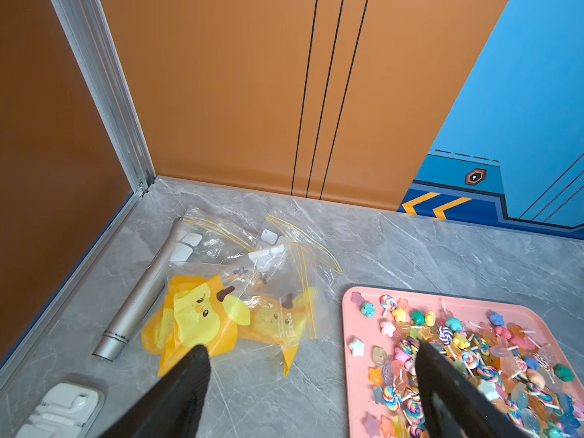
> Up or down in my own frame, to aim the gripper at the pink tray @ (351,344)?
down
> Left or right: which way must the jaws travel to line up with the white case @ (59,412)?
left
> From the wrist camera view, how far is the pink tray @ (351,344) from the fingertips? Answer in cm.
30
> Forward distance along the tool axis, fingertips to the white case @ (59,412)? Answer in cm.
9
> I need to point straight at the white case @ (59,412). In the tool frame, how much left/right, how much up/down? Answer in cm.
left 27, then down 21
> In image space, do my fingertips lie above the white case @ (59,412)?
yes
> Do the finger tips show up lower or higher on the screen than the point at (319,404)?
higher
